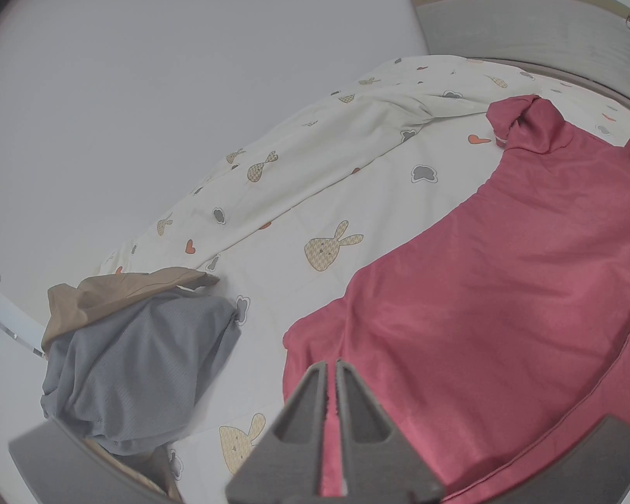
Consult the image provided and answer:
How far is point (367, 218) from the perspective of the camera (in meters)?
0.27

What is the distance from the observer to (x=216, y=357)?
23.6 cm

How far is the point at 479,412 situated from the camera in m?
0.08

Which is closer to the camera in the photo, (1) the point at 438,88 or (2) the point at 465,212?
(2) the point at 465,212

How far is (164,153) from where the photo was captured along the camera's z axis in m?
0.64

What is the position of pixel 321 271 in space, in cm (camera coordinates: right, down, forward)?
(0.8, 2.5, 25.3)

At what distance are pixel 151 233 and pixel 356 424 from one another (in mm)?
810

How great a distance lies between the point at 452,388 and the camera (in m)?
0.10

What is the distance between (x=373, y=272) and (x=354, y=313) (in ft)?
0.16

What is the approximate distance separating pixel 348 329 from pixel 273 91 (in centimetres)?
87.0

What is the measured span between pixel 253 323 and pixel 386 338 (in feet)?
0.58

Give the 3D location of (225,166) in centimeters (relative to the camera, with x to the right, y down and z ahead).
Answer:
(-33.3, -31.8, 68.9)

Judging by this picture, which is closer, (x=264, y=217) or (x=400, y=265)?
(x=400, y=265)

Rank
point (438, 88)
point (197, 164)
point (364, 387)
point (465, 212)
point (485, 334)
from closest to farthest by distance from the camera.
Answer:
point (364, 387), point (485, 334), point (465, 212), point (438, 88), point (197, 164)

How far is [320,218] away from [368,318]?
195 millimetres

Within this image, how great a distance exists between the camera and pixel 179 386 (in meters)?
0.19

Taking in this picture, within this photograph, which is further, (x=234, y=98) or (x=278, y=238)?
(x=234, y=98)

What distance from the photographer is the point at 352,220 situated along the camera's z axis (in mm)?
284

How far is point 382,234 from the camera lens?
0.24 metres

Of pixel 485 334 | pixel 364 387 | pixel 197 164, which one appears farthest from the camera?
pixel 197 164

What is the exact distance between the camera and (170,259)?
53.2 centimetres

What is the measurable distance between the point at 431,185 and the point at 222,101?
31.08 inches

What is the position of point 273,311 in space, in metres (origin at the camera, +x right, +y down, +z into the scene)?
(-0.054, 0.077, 0.251)
